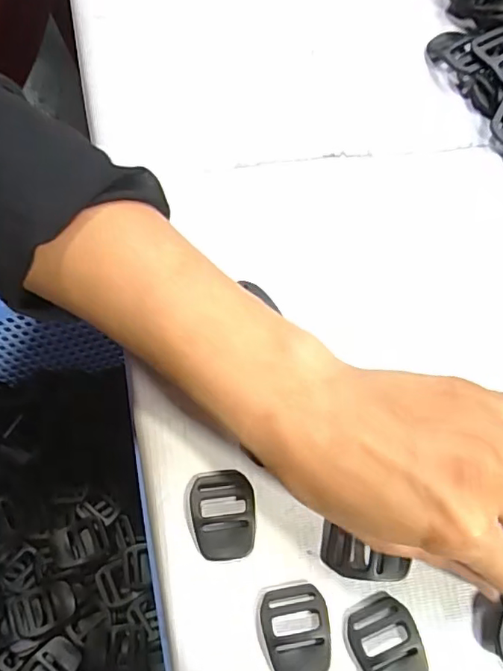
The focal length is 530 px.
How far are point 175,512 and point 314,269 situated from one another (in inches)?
7.32

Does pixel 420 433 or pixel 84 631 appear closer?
pixel 420 433

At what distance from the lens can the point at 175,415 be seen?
0.253 metres

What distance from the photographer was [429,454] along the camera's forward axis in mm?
171

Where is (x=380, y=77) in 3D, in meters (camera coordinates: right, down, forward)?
(0.077, -0.149, 0.329)

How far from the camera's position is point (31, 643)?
0.330 metres

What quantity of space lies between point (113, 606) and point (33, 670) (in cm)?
6.4

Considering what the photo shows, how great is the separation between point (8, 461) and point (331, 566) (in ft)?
0.811

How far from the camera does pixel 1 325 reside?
14.20 inches

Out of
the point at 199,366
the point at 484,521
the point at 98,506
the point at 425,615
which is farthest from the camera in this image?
the point at 98,506

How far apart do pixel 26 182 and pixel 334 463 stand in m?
0.153

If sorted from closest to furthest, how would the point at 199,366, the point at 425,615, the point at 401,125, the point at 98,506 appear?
the point at 199,366 < the point at 425,615 < the point at 401,125 < the point at 98,506

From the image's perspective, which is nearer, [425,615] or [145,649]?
[425,615]

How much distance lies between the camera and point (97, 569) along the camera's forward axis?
0.346 meters

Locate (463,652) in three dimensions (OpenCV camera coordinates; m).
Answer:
(0.094, 0.142, 0.215)

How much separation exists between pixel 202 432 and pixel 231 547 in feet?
0.182

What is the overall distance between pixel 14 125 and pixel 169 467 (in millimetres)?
153

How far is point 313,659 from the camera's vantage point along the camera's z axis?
211mm

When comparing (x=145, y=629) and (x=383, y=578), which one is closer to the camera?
(x=383, y=578)

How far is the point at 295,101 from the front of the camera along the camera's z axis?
0.377 m

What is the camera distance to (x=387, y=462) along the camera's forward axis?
0.172 meters

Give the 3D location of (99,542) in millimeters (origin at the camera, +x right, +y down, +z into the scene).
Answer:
(-104, 142, 350)

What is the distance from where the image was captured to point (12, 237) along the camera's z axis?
0.206m
